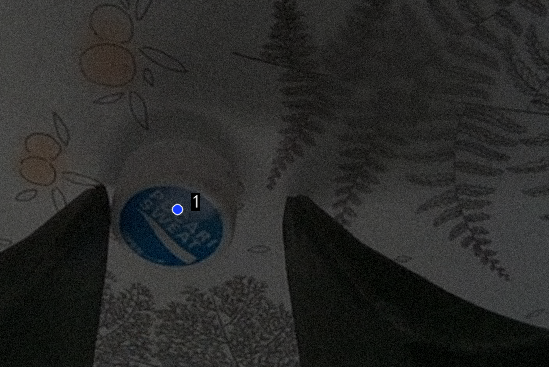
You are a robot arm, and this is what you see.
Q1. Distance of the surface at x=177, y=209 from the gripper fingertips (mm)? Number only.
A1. 14

